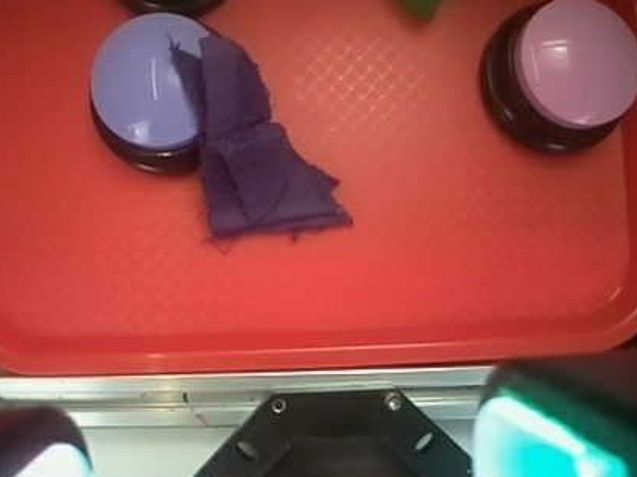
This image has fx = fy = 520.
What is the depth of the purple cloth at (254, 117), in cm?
26.9
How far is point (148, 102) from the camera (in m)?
0.264
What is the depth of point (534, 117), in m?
0.274
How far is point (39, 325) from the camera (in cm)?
28.7
